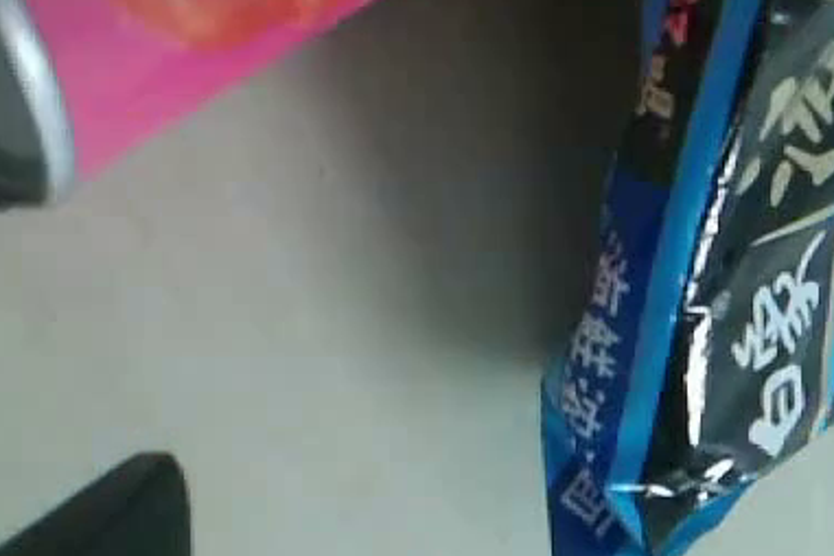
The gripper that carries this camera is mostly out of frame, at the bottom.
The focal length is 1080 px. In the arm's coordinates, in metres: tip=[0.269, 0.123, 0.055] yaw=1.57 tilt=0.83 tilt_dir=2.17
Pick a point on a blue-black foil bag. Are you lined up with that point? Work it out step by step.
Blue-black foil bag: at (824, 200)
Where the gripper would land if lowered vertically: (284, 463)
Error right in the picture ≈ 0.058 m
Error up in the picture ≈ 0.043 m
Picture right, in the arm's axes = (cos(yaw), sin(yaw)) = (cos(1.57), sin(1.57)) = (0.001, 1.000)
Picture up, in the arm's axes = (-sin(yaw), cos(yaw)) = (-1.000, 0.001)
Move = error right × picture right + error up × picture up = 0.058 × (0.001, 1.000) + 0.043 × (-1.000, 0.001) = (-0.043, 0.058) m
Target = tip + move = (0.269, 0.123) + (-0.043, 0.058) = (0.226, 0.181) m
Distance to move = √((-0.043)² + 0.058²) = 0.072 m
Lined up (within 0.02 m)? 0.072 ≥ 0.02, so no
